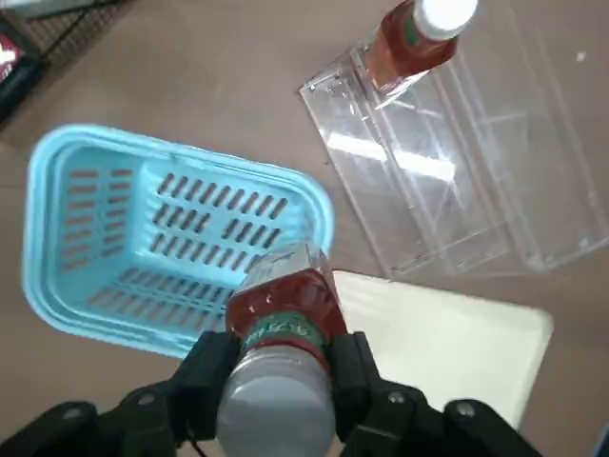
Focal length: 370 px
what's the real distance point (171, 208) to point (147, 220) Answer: Approximately 4 cm.
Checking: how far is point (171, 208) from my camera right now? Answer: Approximately 56 cm.
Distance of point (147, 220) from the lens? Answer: Approximately 57 cm.
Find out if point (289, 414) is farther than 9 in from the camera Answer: No.
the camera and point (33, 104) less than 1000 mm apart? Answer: Yes.
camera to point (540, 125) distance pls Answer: Approximately 53 cm.
